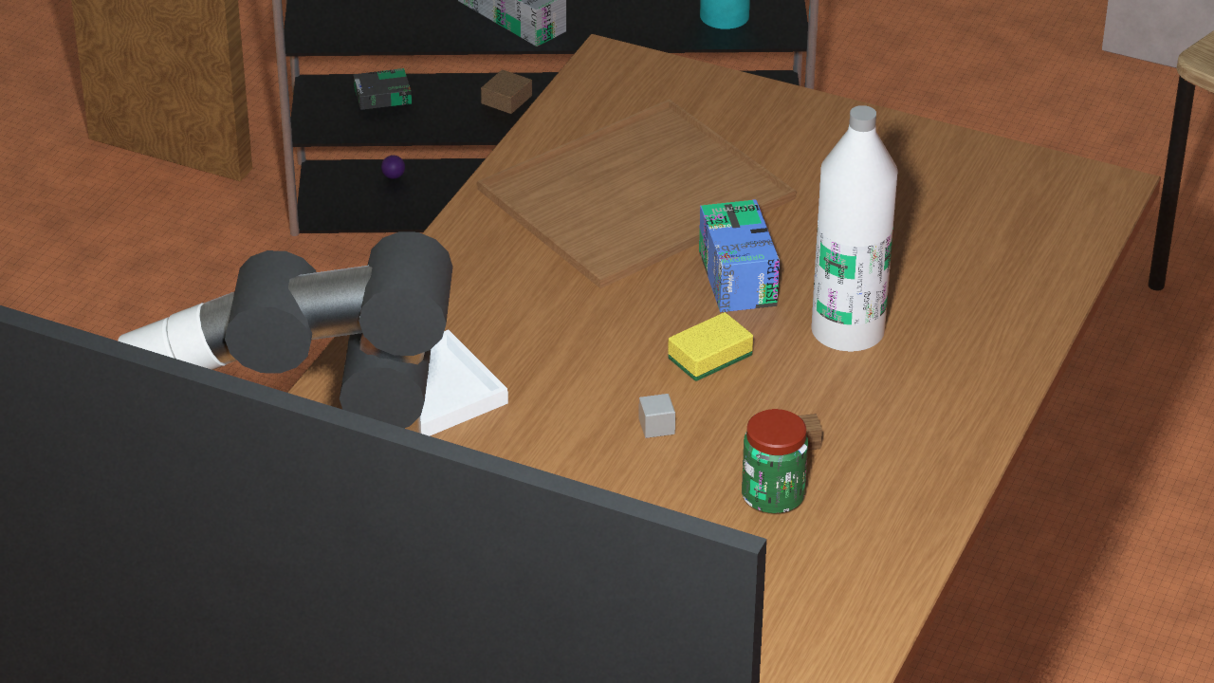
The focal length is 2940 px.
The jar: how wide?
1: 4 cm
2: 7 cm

2: 7 cm

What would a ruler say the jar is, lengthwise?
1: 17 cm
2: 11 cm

2: 11 cm

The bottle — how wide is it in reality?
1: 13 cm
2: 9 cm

2: 9 cm

